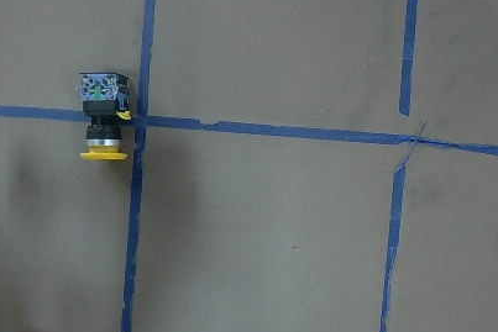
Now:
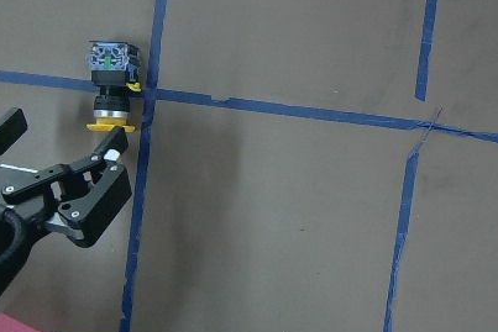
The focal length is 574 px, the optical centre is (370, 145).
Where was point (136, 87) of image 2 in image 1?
[126, 115]
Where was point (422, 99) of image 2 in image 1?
[406, 113]
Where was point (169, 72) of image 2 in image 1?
[159, 99]
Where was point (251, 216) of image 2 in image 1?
[244, 236]
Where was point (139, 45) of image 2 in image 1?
[128, 74]
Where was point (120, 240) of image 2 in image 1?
[116, 264]
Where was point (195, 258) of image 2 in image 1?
[191, 280]
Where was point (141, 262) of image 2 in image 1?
[138, 286]
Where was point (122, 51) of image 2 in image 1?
[112, 81]
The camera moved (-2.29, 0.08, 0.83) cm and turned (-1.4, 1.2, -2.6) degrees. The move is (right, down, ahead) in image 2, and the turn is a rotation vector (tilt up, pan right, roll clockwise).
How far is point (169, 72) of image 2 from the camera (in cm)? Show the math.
Same point in image 1: (159, 99)
Lens distortion: small
Corrected for the turn = (159, 99) rotated by (1.4, -1.2, 2.6) degrees = (147, 75)
Shift in x = 147 - 169 = -22 px
Pixels from centre = 147 - 370 = -223 px
Depth = (focal length * move right - pixels from centre * move ahead) / shift = (574 * (-2.29) - (-223) * 0.83) / (-22) = (-1314.46 - (-185.09)) / (-22) = -1129.37 / (-22) = 51.3 cm
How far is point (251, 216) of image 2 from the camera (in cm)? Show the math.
Same point in image 1: (244, 236)
Lens distortion: small
Corrected for the turn = (244, 236) rotated by (1.4, -1.2, 2.6) degrees = (228, 216)
Shift in x = 228 - 251 = -23 px
Pixels from centre = 228 - 370 = -142 px
Depth = (focal length * move right - pixels from centre * move ahead) / shift = (574 * (-2.29) - (-142) * 0.83) / (-23) = (-1314.46 - (-117.86)) / (-23) = -1196.6 / (-23) = 52.0 cm
